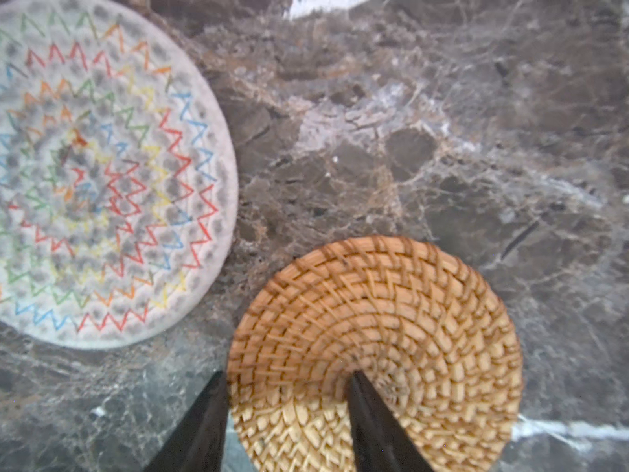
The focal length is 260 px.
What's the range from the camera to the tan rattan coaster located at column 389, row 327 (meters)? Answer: 0.094 meters
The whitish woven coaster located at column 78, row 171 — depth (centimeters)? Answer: 7.8 centimeters
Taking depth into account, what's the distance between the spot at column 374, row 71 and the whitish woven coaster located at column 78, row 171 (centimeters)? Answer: 10.2 centimeters
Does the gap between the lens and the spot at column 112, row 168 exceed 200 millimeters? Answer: nope
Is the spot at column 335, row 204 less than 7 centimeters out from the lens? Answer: nope
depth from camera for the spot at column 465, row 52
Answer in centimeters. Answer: 9.1 centimeters
